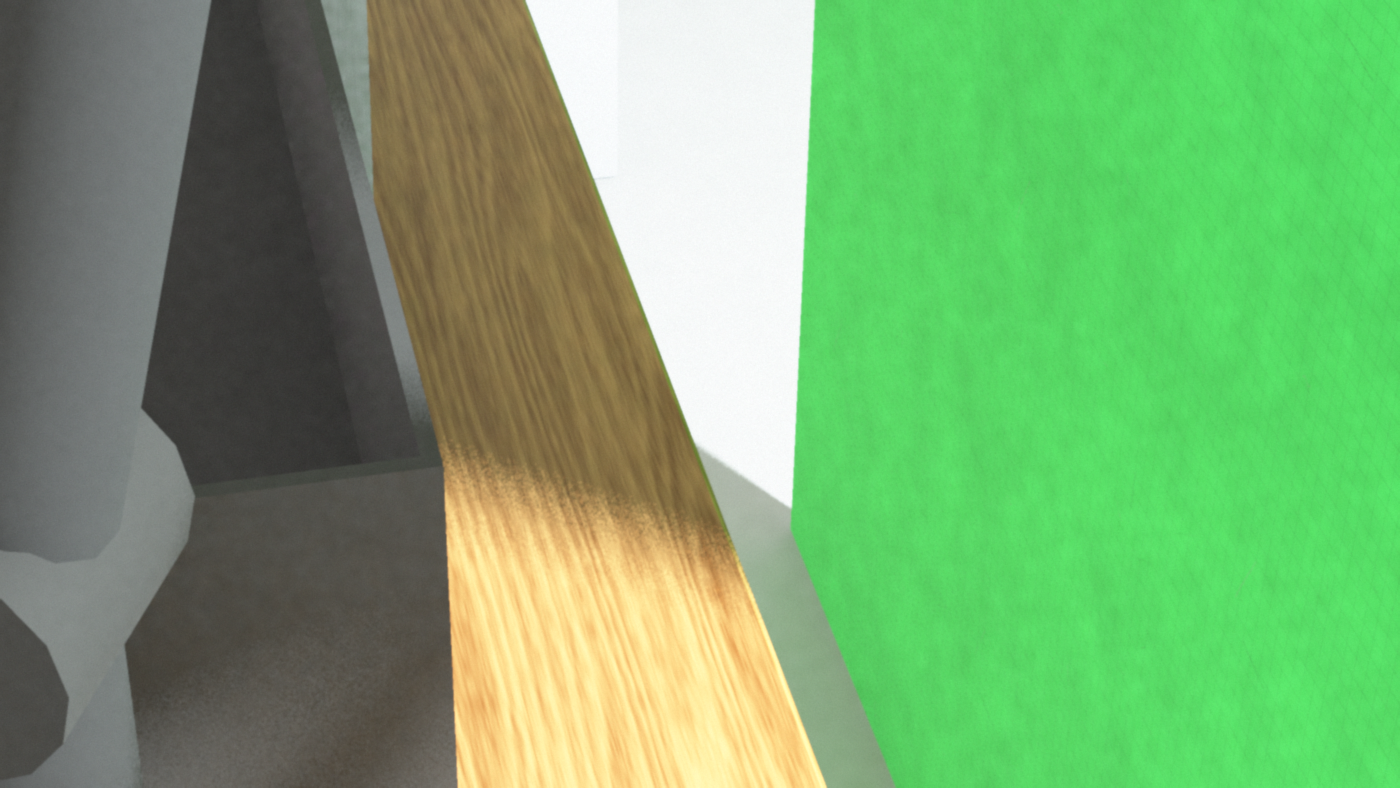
**Along the viewing direction, how far away is the surface at (x=771, y=233)?**
That's 251.3 cm.

**please estimate depth for the surface at (x=185, y=736)**
The depth is 76.6 cm.

**How far apart, point to point, are the surface at (x=1303, y=273) and the surface at (x=1177, y=644)?**
Roughly 26.4 cm.

**From the camera, how far is the surface at (x=186, y=376)?**
95.4 cm from the camera.

**camera to the surface at (x=1303, y=273) distance pls**
Estimated at 121.1 cm.

